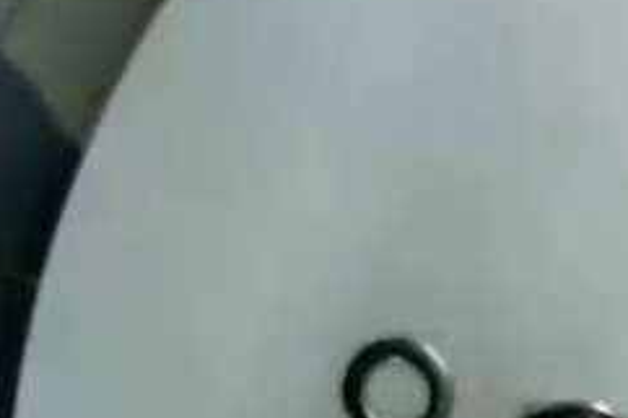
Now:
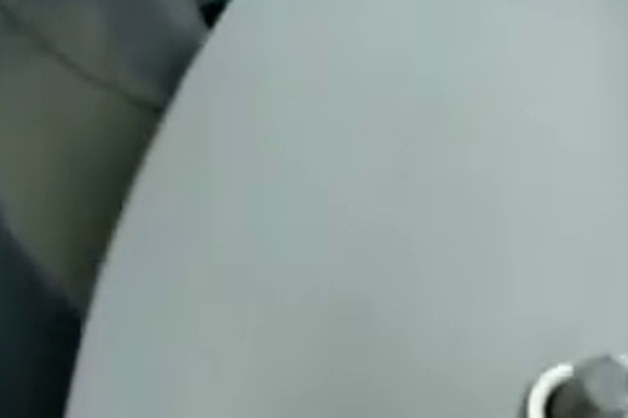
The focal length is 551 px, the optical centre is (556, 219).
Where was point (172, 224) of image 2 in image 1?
[163, 126]
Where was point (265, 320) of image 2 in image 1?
[242, 255]
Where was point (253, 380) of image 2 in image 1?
[220, 322]
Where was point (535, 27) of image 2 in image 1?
out of view
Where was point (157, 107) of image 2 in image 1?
out of view
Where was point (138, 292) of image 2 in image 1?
[120, 201]
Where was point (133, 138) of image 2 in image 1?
[152, 14]
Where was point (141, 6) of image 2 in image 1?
out of view
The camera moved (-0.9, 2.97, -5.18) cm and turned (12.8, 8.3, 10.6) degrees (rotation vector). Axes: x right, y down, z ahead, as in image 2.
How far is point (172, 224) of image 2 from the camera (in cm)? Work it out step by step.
In image 1: (163, 126)
Lens distortion: too large to triangulate
Depth by eye: about 20.6 cm
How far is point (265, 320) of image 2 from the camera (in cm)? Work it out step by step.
In image 1: (242, 255)
Lens distortion: too large to triangulate
Depth by eye: about 19.5 cm
